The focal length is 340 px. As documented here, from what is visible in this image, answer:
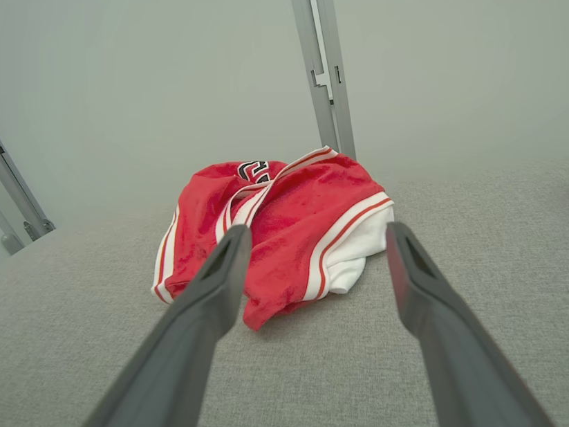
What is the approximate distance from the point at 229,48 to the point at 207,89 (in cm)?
11.2

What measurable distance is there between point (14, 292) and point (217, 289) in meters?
0.504

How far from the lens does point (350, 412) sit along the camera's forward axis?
210 mm

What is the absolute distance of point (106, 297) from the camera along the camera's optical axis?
380 millimetres

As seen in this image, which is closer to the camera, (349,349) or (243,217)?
(349,349)

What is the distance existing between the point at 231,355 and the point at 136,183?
0.860m

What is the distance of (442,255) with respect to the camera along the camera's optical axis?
0.981ft

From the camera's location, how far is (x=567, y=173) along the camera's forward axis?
37.9 centimetres

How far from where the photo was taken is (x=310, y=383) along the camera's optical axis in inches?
9.12

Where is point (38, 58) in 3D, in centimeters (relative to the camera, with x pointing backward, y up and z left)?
(-89.4, 40.0, 63.4)

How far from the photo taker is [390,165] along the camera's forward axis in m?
0.779

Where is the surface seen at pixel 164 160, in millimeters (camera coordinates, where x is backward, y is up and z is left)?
(-947, 144, 322)

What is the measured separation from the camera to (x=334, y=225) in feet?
0.988

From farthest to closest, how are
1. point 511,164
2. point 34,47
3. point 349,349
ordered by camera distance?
point 34,47, point 511,164, point 349,349

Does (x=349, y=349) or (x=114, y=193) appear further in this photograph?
(x=114, y=193)

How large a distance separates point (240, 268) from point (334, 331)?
7.31 inches

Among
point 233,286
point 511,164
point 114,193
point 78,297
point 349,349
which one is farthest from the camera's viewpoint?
point 114,193

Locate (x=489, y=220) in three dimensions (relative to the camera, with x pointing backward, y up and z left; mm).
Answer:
(-325, -7, -203)

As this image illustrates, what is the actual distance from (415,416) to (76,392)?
0.851ft

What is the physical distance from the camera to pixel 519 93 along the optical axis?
63.3 centimetres

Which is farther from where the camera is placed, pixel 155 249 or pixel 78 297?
pixel 155 249

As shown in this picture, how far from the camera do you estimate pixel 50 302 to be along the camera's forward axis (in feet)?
1.329

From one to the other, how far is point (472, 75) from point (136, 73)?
759mm
